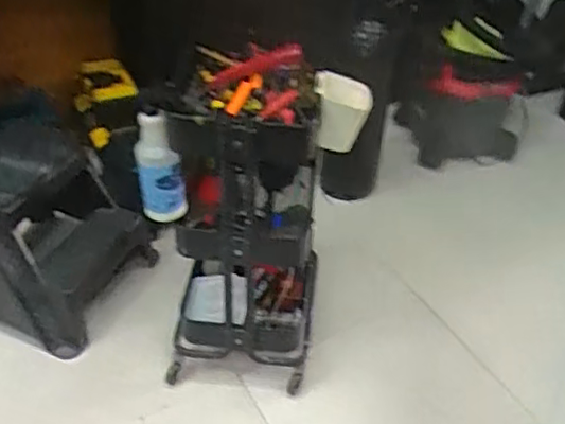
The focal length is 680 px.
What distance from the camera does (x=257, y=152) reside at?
4.507ft

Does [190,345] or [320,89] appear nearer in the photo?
[320,89]

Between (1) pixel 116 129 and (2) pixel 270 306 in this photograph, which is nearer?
(2) pixel 270 306

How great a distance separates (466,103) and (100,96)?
4.507ft

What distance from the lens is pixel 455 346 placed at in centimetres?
193.6

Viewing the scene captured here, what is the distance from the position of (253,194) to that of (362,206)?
686 millimetres

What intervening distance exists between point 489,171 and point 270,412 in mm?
1272

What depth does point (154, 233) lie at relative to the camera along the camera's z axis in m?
2.208

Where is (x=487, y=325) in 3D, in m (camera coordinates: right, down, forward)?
(0.592, 0.330, 1.933)

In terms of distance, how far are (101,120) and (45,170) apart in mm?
733

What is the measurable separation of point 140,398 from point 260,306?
0.429 metres

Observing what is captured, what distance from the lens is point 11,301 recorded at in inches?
72.95

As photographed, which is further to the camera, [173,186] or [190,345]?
[190,345]

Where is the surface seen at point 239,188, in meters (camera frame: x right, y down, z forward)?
(-0.117, -0.064, 1.821)

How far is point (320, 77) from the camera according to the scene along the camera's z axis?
4.606 ft

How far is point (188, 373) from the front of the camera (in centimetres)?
184.1

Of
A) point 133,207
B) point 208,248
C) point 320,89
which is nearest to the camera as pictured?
point 320,89

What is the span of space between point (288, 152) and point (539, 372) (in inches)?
37.52

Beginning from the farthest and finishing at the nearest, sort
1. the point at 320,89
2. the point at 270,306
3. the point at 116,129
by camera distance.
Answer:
the point at 116,129
the point at 270,306
the point at 320,89

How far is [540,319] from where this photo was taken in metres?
1.841

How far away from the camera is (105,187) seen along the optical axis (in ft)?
6.795

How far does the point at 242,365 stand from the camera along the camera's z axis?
180.1 centimetres

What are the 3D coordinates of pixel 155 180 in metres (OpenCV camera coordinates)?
(-0.270, -0.066, 1.445)
